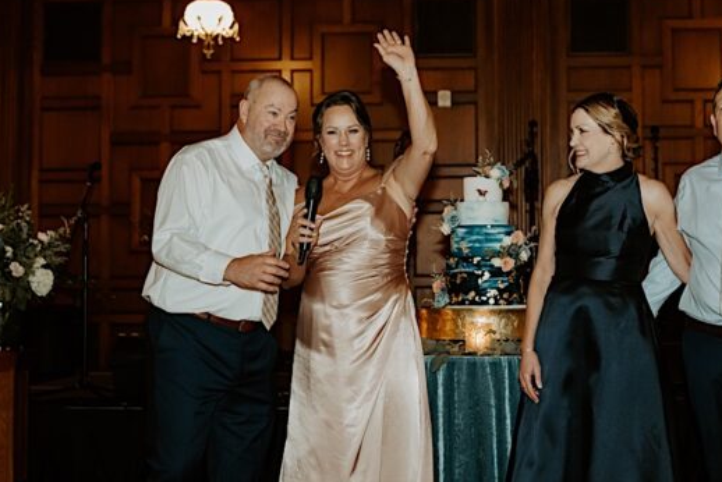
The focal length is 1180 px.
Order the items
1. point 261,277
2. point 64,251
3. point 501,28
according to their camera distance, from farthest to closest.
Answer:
point 501,28 > point 64,251 > point 261,277

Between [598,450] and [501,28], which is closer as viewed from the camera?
[598,450]

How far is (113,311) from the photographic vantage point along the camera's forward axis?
10.5 m

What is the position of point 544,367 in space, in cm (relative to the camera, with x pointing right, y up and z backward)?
(54, -37, -347)

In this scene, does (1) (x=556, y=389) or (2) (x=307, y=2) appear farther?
(2) (x=307, y=2)

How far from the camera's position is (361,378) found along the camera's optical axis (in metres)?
3.50

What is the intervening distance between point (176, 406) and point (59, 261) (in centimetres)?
282

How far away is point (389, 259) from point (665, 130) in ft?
23.1

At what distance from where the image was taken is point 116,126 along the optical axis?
1072 cm

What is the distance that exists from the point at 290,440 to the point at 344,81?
23.2 feet

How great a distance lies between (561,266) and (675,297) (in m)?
3.91

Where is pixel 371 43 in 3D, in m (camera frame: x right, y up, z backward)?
(0.09, 1.72, -10.22)

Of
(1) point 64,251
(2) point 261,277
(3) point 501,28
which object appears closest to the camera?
(2) point 261,277

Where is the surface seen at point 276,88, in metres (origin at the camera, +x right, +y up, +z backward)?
(-0.25, 0.46, -3.56)

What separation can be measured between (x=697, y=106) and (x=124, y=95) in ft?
16.6

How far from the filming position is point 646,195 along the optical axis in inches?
136

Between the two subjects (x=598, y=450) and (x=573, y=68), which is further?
(x=573, y=68)

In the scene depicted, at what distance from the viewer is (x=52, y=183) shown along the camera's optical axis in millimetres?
10818

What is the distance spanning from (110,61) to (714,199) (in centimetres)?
808

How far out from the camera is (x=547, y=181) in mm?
10139

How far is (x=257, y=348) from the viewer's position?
3642 mm

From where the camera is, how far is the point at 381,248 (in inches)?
138

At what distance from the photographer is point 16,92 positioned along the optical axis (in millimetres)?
10678
